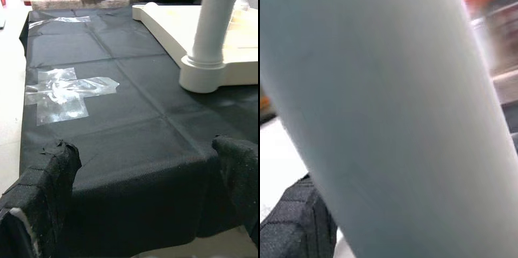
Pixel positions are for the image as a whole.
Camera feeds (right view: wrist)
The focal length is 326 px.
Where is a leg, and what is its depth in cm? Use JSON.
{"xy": [388, 115], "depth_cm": 5.5}
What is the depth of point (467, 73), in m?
0.06
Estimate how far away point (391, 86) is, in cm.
5.5
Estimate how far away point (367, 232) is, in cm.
6.1
